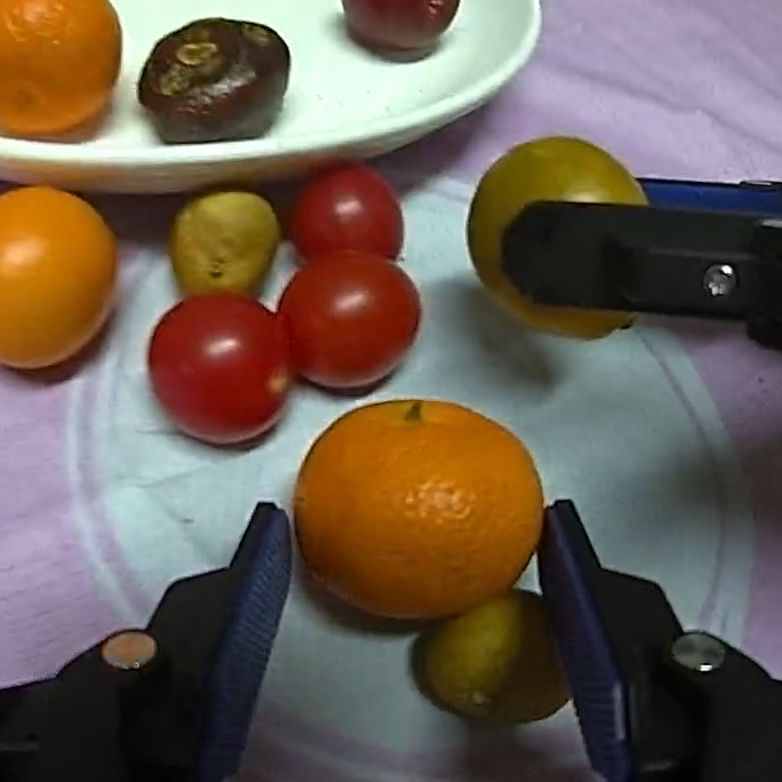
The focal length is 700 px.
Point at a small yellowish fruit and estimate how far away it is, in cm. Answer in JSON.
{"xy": [223, 241], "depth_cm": 14.9}
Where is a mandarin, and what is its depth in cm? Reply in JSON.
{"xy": [417, 507], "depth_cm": 10.4}
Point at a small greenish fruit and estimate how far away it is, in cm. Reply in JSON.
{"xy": [492, 655], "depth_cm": 10.8}
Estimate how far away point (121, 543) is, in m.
0.124
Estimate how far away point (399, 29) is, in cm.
21.4
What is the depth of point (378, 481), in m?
0.107
